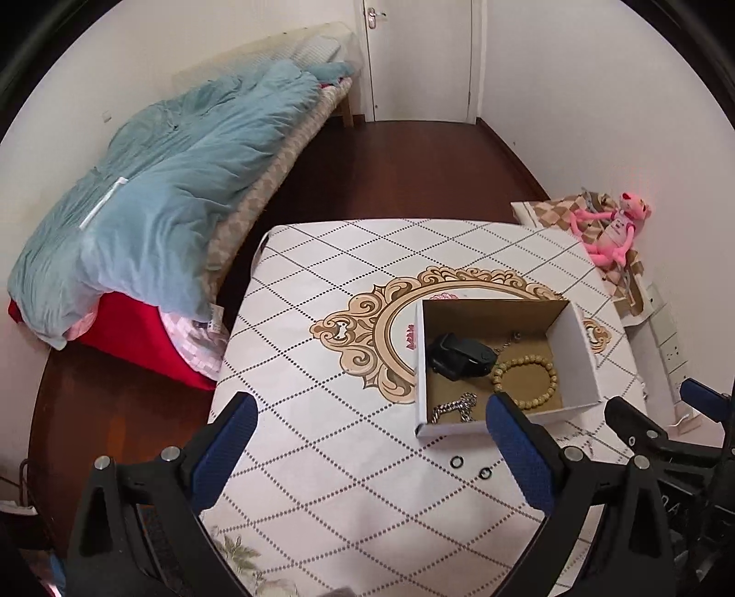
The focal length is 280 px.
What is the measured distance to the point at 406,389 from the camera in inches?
11.38

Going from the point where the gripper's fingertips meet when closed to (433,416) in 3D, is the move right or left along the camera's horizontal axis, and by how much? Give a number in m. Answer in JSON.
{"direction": "right", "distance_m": 0.064}

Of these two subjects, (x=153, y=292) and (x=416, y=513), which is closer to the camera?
(x=416, y=513)

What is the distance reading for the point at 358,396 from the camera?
288 mm

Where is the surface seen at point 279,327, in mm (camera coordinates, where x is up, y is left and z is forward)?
(-19, 115, 345)

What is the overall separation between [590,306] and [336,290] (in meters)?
0.377

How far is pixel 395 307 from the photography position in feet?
1.149

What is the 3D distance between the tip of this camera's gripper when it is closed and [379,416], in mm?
161

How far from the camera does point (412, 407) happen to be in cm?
27.7

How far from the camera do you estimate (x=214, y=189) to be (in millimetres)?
421

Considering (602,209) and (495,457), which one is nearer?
(495,457)

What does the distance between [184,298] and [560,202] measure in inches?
43.10

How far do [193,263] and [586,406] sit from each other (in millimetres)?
516

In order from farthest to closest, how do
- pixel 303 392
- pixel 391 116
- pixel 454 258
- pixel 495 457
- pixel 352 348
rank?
1. pixel 391 116
2. pixel 454 258
3. pixel 352 348
4. pixel 303 392
5. pixel 495 457

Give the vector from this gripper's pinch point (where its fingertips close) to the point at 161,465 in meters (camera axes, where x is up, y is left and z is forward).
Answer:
(-0.010, 0.061, -0.074)

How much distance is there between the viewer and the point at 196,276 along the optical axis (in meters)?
0.364

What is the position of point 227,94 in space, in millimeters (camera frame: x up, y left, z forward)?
(1300, 853, 1141)

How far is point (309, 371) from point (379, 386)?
0.265 ft

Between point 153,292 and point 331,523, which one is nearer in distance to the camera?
point 331,523

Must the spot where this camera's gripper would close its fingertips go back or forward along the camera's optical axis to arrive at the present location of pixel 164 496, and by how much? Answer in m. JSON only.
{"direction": "back", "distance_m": 0.085}

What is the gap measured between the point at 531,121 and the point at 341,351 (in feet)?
5.201

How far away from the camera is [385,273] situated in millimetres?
382

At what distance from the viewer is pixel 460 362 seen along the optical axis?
0.256m

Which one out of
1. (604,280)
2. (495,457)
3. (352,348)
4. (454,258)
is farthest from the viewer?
(604,280)

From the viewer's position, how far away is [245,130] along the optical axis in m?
0.545

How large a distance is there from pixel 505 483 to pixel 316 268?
363mm

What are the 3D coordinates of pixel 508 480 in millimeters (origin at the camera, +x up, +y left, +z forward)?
(-168, -139, 221)
